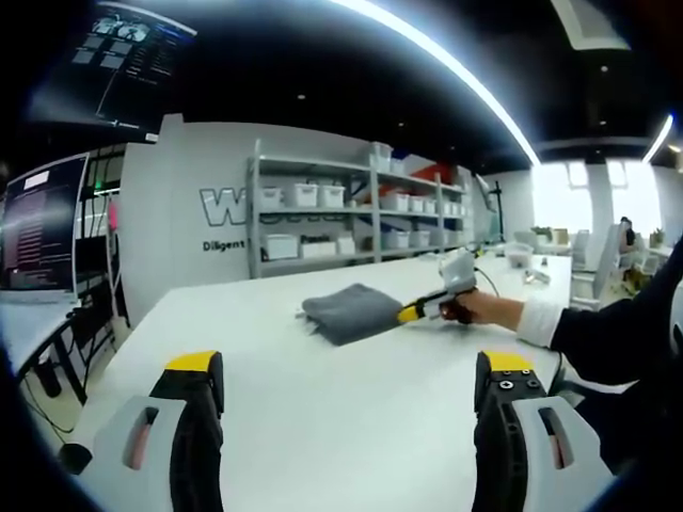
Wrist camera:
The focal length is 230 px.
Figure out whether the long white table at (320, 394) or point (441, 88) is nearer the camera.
The long white table at (320, 394).
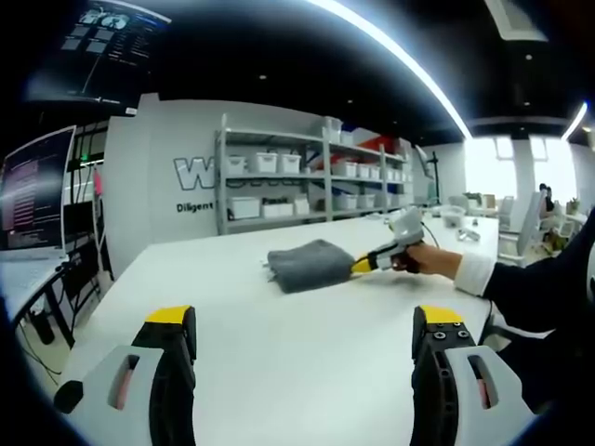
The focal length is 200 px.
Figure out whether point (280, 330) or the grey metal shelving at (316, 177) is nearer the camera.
Point (280, 330).
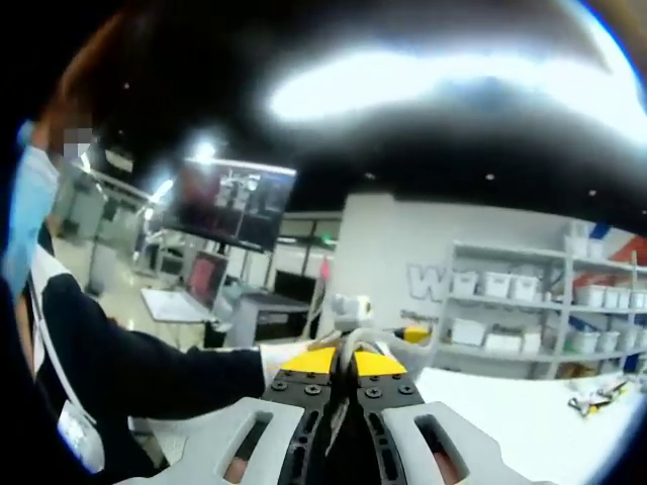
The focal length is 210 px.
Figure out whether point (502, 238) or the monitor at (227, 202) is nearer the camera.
The monitor at (227, 202).
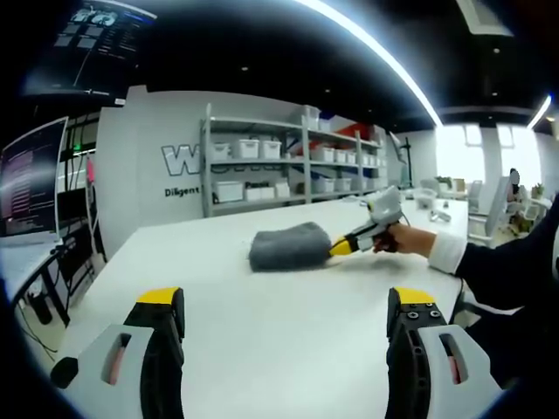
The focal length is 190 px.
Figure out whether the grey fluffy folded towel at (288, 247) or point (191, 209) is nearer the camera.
The grey fluffy folded towel at (288, 247).
